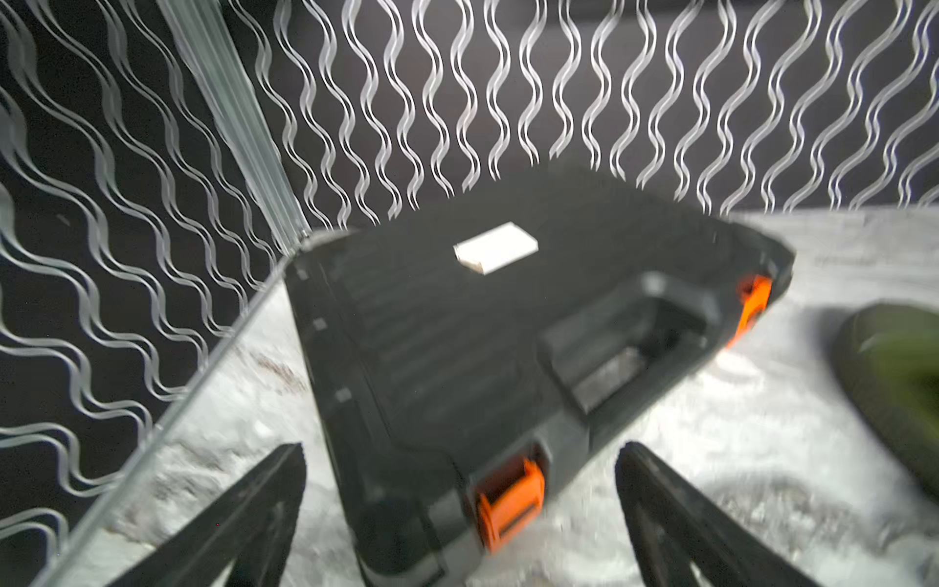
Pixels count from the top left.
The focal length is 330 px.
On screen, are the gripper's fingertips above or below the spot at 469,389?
below
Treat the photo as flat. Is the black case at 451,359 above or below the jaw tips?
above
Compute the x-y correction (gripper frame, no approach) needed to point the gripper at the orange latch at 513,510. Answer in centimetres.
right by 2.5 cm; down by 8.1 cm
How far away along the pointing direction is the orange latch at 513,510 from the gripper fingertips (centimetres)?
approx. 3.4 cm
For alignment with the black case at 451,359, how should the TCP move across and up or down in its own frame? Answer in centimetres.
left by 0.7 cm; down by 4.5 cm
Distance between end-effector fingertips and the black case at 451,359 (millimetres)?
approx. 107 mm
